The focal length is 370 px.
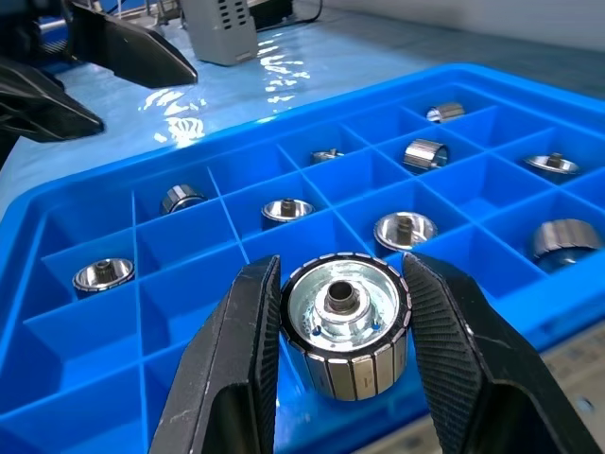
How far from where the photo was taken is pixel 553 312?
132 millimetres

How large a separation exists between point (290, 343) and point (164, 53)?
0.519 ft

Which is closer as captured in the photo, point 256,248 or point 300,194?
point 256,248

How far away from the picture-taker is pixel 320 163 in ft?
0.845

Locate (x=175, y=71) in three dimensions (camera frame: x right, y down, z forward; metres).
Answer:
(-0.061, -0.077, 0.187)

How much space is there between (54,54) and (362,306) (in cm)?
19.3

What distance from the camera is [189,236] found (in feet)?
0.771

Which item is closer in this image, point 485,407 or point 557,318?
point 485,407

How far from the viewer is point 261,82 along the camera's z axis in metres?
0.545

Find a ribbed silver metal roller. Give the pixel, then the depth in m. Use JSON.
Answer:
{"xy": [347, 325], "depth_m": 0.094}

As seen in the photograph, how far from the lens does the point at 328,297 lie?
9.8cm

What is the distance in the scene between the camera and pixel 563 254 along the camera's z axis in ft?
0.585

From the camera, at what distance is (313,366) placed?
0.097 m

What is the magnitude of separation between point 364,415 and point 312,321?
35 mm

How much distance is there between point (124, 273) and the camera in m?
0.212

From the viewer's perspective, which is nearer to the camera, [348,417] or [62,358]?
[348,417]

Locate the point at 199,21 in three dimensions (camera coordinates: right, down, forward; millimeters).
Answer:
(-164, -342, 626)

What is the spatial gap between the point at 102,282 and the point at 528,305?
20.4 cm
